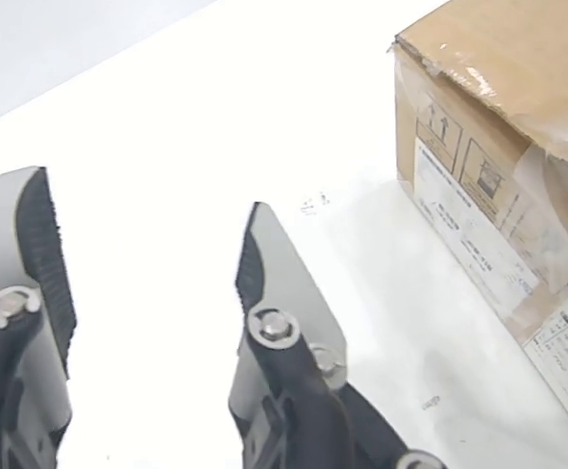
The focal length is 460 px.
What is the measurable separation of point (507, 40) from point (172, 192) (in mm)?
290

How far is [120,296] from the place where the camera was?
0.41 meters

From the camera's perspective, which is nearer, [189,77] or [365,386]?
[365,386]

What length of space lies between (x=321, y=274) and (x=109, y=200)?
0.22 m

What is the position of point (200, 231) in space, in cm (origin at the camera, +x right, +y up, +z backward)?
(-7.4, 0.3, -41.7)

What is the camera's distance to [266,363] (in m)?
0.09

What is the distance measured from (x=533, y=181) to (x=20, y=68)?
1668 millimetres

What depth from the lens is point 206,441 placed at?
35.5 cm

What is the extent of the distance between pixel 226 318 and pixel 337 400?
0.31m

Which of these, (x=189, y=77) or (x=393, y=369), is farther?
(x=189, y=77)

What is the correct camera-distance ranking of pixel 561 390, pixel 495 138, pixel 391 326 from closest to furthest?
pixel 495 138 → pixel 561 390 → pixel 391 326

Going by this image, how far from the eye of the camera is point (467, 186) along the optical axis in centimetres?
28.6

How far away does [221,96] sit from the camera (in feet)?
1.53

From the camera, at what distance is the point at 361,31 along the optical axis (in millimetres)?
457

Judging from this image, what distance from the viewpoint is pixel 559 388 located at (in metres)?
0.32

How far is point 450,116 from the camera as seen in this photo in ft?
0.85

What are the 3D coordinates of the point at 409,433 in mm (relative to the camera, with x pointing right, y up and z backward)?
(81, -131, -339)

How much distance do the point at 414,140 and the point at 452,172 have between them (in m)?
0.03

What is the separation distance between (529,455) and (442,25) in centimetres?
25.9

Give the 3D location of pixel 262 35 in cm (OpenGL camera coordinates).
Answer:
(-1.9, 20.7, -48.1)

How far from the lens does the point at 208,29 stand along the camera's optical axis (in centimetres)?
50.1

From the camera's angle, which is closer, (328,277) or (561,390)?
(561,390)

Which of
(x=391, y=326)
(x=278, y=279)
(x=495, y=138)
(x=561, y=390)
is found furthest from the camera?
(x=391, y=326)
